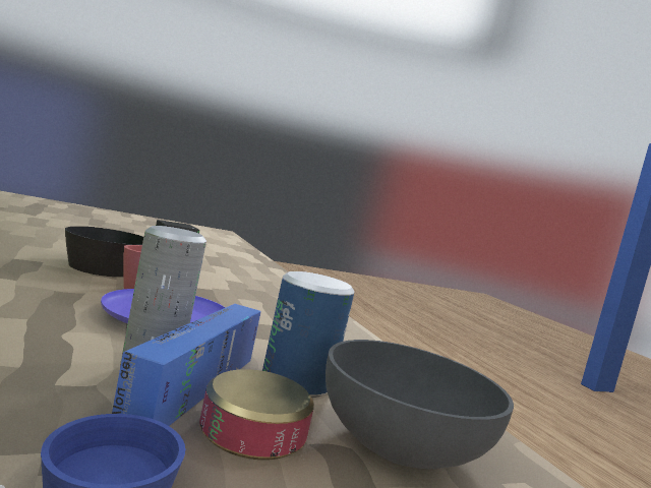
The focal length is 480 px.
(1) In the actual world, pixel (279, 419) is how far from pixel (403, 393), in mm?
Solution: 165 millimetres
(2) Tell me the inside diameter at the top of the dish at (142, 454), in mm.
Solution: 71 millimetres
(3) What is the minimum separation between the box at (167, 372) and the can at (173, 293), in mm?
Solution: 4 millimetres
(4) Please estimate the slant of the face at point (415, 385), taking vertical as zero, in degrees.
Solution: 30°
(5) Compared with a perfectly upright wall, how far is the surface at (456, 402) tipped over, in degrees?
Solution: 29°
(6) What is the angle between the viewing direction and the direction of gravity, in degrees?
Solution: 85°
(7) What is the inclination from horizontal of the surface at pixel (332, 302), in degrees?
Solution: 90°
